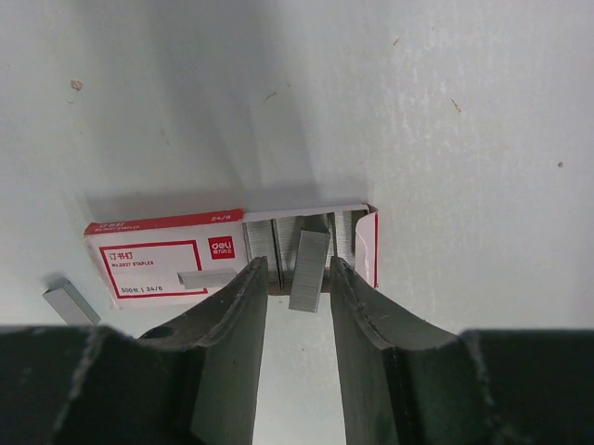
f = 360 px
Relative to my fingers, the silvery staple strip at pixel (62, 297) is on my left.
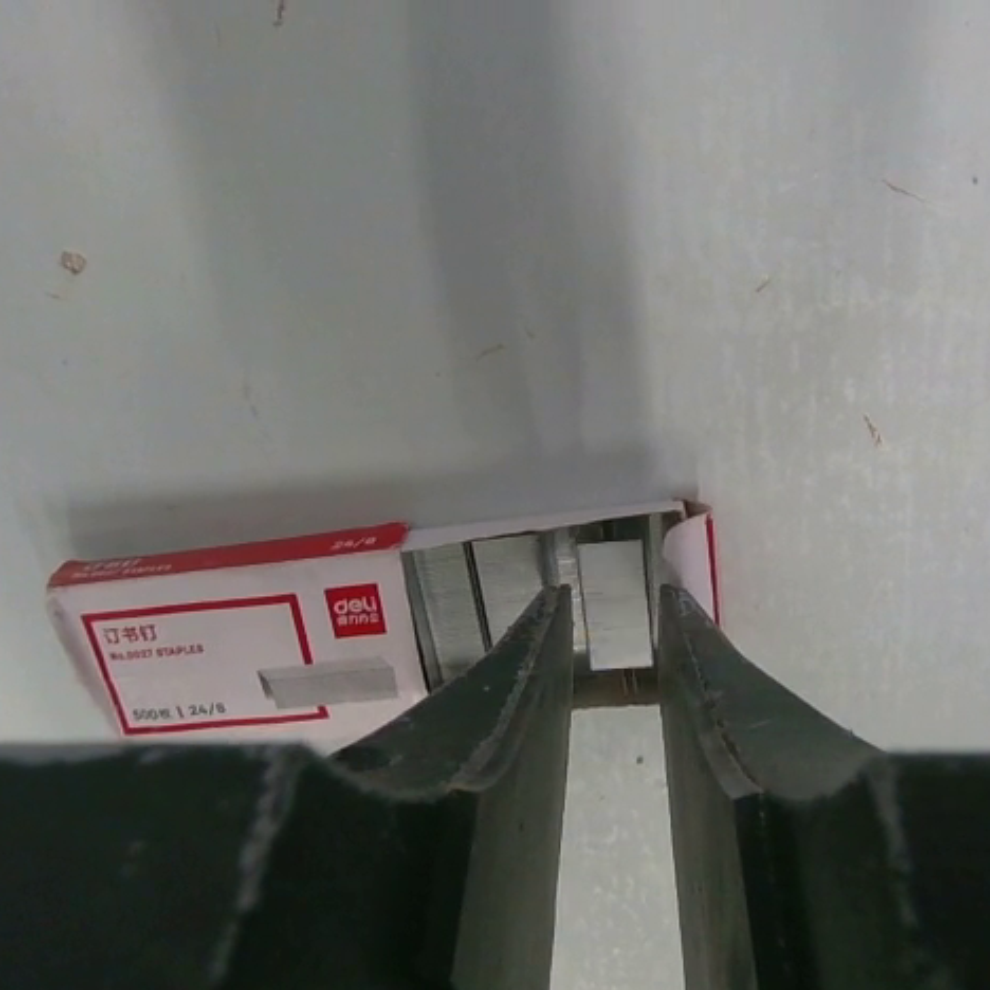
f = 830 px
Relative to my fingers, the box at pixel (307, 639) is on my left.
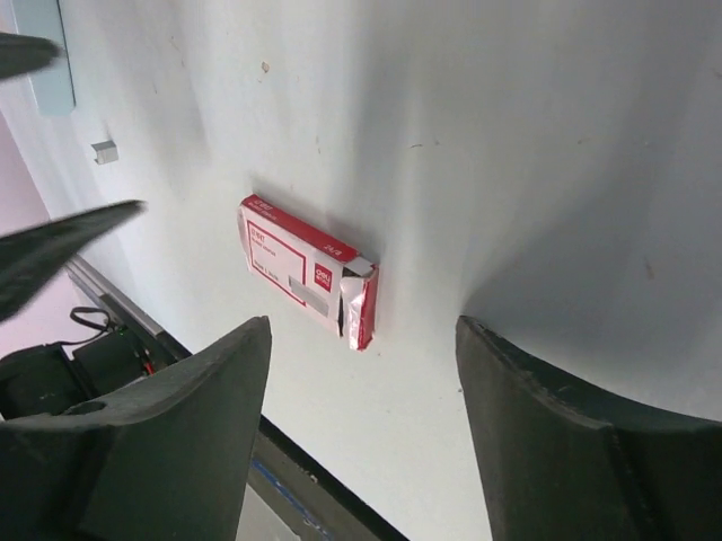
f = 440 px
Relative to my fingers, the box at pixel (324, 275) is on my left.
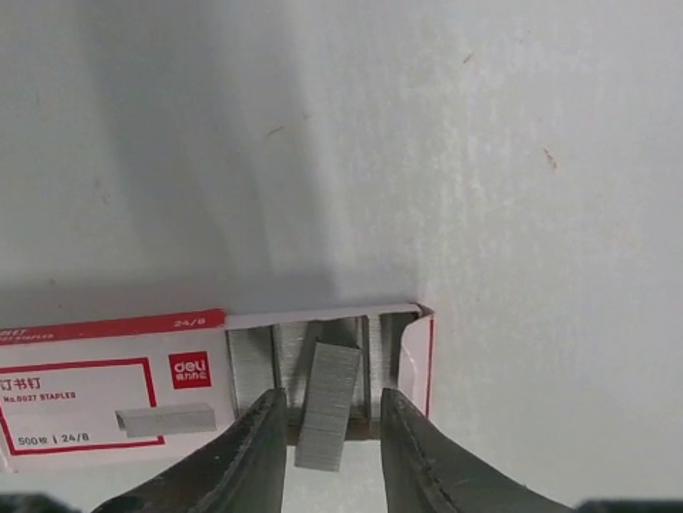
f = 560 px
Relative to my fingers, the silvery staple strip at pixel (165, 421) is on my left.
